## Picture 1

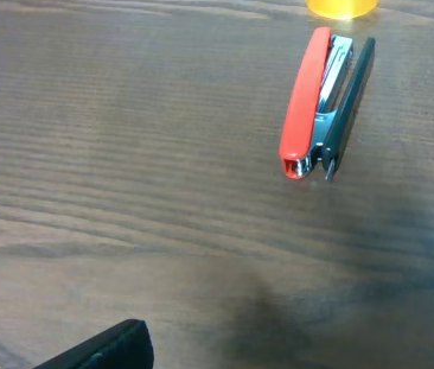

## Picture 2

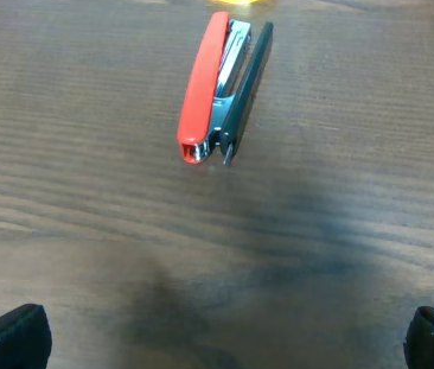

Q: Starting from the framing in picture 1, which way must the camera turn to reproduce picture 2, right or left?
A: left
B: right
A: B
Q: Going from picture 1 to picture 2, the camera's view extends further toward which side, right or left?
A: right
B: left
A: A
